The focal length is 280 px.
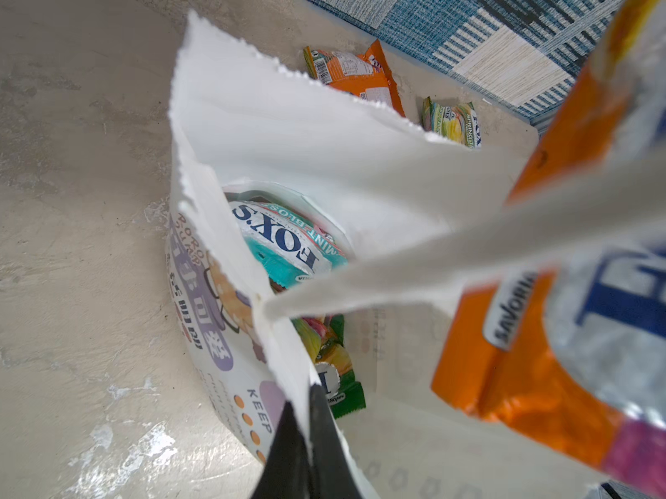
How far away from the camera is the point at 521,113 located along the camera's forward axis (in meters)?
0.773

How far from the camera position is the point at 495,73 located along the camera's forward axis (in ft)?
2.146

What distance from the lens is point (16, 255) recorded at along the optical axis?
22.0cm

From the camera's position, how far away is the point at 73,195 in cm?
24.7

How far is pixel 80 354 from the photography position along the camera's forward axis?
23.6 cm

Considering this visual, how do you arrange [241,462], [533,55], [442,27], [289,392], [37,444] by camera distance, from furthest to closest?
[533,55] → [442,27] → [241,462] → [37,444] → [289,392]

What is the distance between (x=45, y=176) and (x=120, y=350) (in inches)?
6.73

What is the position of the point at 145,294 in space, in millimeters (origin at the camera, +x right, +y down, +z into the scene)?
(-192, 43, 268)

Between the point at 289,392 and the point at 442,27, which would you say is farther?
the point at 442,27

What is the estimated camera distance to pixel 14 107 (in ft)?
0.758

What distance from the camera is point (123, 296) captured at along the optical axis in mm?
258

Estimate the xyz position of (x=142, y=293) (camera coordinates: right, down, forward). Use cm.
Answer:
(-19.4, 4.2, 26.7)

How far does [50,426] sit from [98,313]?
92 mm

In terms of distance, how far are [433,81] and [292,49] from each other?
31.8 cm

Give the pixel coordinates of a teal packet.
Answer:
(289, 246)

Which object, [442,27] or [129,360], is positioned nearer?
[129,360]

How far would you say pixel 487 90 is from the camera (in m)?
0.699

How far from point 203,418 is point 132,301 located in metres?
0.134
